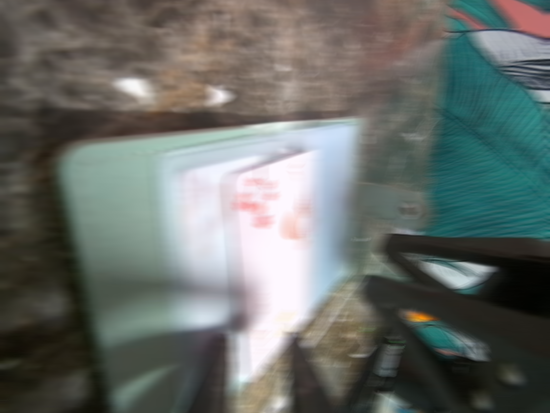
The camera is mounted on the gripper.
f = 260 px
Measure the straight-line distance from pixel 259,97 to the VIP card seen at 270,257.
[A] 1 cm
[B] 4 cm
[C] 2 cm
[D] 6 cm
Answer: [D] 6 cm
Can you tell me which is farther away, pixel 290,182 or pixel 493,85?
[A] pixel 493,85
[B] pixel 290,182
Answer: [A] pixel 493,85
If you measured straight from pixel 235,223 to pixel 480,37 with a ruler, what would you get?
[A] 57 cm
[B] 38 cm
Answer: [A] 57 cm
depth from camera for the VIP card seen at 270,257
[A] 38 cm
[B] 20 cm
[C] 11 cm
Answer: [C] 11 cm
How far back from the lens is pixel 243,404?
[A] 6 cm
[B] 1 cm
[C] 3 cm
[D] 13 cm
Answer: [D] 13 cm
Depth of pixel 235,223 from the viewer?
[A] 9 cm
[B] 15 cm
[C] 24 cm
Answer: [A] 9 cm
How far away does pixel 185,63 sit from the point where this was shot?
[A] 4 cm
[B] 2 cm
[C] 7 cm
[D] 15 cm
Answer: [C] 7 cm
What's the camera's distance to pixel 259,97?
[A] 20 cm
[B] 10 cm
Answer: [B] 10 cm
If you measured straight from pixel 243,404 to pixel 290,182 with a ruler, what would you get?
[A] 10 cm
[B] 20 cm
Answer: [A] 10 cm
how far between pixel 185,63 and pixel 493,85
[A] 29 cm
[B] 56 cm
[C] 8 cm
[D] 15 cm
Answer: [B] 56 cm
